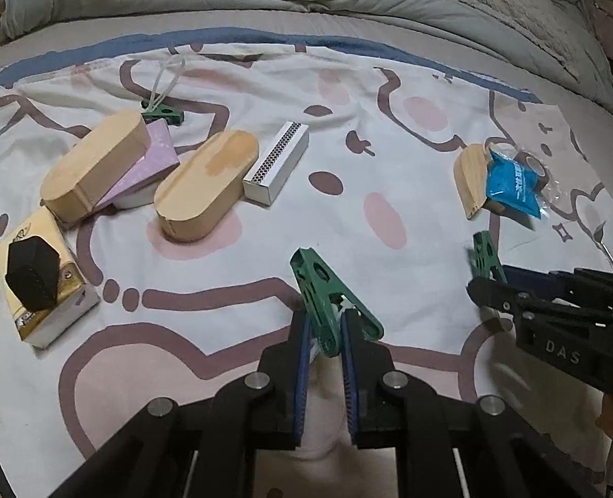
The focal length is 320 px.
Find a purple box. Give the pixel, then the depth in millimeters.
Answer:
(146, 168), 187 millimeters

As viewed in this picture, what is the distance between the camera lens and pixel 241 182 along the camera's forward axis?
200 mm

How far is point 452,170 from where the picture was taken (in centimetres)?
26.7

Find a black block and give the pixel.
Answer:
[31,273]

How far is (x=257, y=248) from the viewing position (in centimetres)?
19.1

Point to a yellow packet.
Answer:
[49, 309]

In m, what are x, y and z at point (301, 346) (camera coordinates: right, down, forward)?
(-0.002, 0.031, 0.098)

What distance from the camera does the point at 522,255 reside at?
228 millimetres

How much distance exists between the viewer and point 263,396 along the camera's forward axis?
0.248 feet

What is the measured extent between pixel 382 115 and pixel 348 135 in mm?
60

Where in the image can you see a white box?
[277, 163]

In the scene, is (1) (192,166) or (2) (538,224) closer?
(1) (192,166)

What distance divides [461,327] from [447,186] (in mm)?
130

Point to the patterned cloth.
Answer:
[377, 135]

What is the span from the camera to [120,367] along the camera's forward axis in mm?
137

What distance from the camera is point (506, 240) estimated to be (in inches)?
9.25

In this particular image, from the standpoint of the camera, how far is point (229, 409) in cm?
6.9

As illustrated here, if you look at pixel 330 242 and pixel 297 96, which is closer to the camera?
pixel 330 242

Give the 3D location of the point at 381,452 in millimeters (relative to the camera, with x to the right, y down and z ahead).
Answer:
(37, 106, 135)

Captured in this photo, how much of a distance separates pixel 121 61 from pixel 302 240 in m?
0.259

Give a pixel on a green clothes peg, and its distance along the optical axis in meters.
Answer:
(321, 294), 0.130 meters

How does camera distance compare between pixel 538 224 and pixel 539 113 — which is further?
pixel 539 113

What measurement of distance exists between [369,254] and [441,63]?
46.0 centimetres
